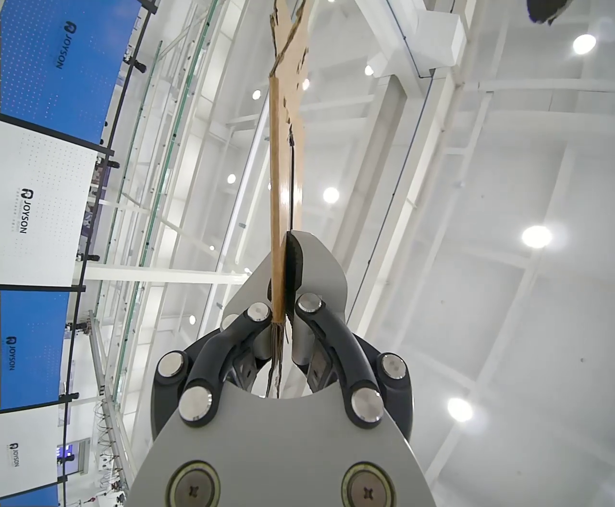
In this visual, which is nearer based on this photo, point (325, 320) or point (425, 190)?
point (325, 320)

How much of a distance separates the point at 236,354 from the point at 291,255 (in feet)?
0.151

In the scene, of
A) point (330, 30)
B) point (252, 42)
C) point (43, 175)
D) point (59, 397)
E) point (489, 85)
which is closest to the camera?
point (43, 175)

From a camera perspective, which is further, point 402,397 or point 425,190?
point 425,190

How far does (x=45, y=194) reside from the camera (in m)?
1.869

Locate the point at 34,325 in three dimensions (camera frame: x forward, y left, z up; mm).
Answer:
(2076, 2469, -790)

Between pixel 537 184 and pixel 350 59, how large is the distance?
344.5cm

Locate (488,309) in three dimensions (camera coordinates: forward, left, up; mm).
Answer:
(3110, -2829, -954)

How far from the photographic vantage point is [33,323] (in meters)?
2.071

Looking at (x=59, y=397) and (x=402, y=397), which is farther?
(x=59, y=397)

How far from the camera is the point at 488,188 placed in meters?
3.155

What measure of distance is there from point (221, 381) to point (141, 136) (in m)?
6.607

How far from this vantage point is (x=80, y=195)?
2.046 meters

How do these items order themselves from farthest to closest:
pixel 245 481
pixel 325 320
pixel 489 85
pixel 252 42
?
pixel 252 42, pixel 489 85, pixel 325 320, pixel 245 481

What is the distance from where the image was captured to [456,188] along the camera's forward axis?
11.222 feet

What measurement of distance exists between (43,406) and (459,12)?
6.950 meters

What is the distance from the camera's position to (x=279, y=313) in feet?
0.301

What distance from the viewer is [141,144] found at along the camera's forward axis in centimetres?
518.5

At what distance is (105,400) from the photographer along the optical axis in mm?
5330

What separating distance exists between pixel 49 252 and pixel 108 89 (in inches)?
61.50

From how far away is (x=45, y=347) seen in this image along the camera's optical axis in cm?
218.0

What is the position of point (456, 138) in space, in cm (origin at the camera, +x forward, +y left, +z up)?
(339.5, -255.9, 163.9)

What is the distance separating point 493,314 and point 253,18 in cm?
675.3
